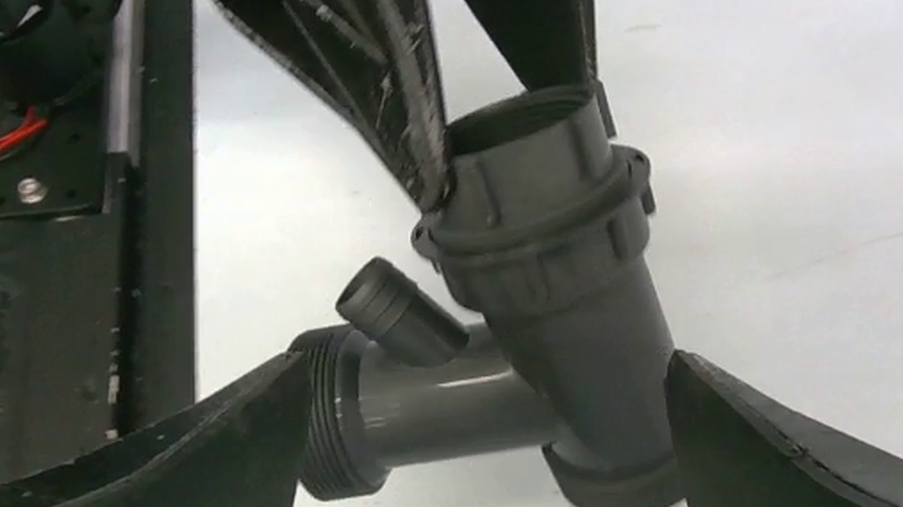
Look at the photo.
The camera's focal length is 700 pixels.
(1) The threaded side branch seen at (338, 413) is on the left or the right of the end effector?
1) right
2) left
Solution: 2
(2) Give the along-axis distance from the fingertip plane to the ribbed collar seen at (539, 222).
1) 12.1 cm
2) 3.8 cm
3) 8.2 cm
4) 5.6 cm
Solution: 2
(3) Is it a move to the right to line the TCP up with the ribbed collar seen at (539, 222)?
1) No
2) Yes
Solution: 2
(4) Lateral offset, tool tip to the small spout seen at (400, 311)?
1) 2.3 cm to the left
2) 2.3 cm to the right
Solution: 1
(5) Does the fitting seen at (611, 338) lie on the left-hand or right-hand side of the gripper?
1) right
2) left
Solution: 1
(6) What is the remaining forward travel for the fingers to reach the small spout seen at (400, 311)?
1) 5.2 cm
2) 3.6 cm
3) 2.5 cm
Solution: 2
